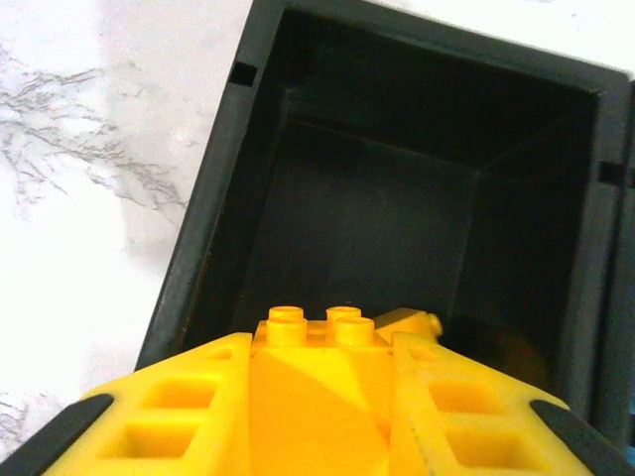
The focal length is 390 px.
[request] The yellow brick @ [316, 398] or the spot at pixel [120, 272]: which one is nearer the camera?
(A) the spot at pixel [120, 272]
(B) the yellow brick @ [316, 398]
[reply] (B)
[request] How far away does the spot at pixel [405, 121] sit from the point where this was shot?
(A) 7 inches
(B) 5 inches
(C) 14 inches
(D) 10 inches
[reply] (A)
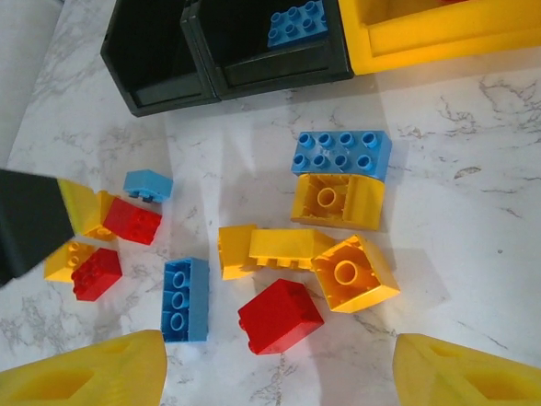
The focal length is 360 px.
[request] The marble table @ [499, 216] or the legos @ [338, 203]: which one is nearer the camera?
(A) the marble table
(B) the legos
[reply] (A)
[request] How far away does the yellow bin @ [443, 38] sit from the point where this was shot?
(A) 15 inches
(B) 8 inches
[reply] (B)
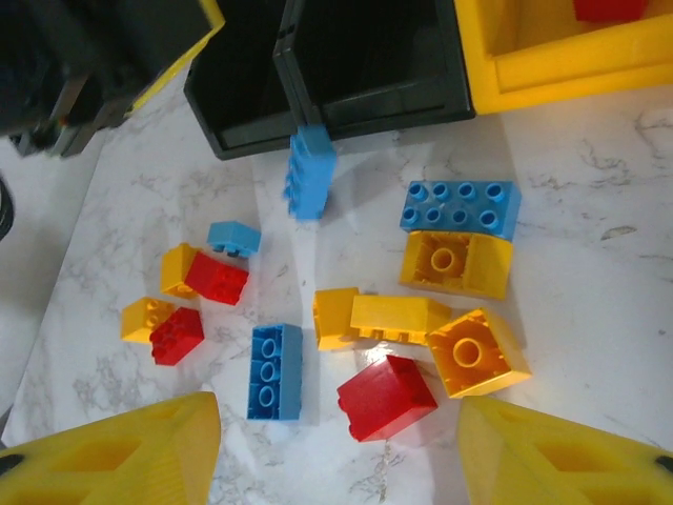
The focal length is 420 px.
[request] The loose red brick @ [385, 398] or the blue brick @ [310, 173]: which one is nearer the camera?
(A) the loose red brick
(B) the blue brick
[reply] (A)
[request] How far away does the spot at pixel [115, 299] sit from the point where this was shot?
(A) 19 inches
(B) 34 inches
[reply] (A)
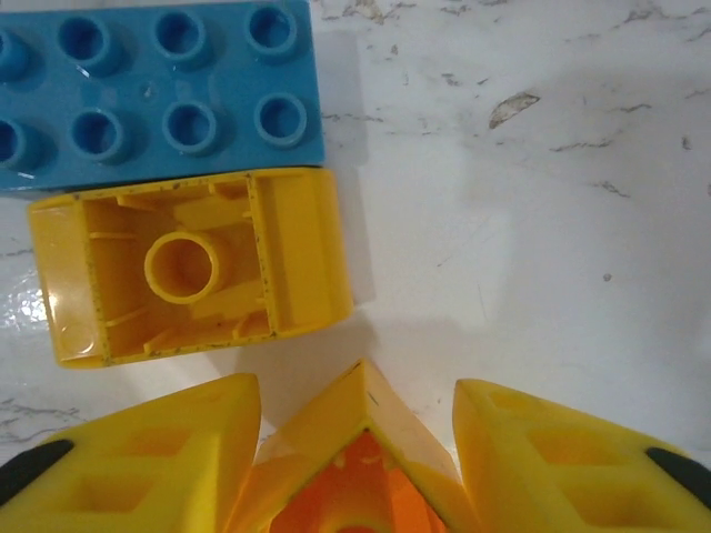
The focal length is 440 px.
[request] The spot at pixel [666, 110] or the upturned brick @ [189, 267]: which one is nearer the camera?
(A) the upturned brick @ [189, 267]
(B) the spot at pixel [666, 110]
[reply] (A)
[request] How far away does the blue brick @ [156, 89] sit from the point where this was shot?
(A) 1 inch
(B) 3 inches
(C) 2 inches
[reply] (B)
